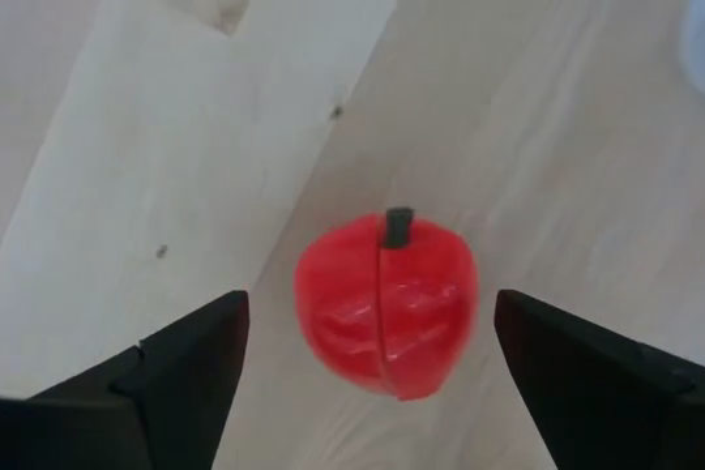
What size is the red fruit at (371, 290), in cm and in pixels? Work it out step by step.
Actual size ≈ 5.5 cm
Edge pixels: (302, 256), (467, 338)
Size in the image = √((467 − 302)² + (338 − 256)²) = 184 px
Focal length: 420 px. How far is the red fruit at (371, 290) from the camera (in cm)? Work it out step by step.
Depth = focal length × actual size ÷ size in the image = 420 × 5.5 ÷ 184 = 12.6 cm
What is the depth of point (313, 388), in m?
0.169
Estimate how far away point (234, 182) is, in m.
0.156
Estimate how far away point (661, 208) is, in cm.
16.2
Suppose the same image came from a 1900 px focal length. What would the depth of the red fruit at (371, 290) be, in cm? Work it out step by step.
Depth = focal length × actual size ÷ size in the image = 1900 × 5.5 ÷ 184 = 56.8 cm
